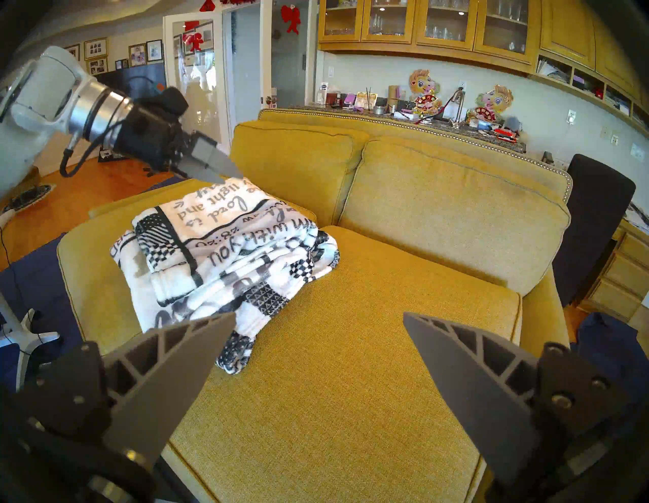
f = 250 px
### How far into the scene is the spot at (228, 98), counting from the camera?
324 cm

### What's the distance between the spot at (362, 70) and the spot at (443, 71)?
73 cm

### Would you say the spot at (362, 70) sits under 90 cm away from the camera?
no

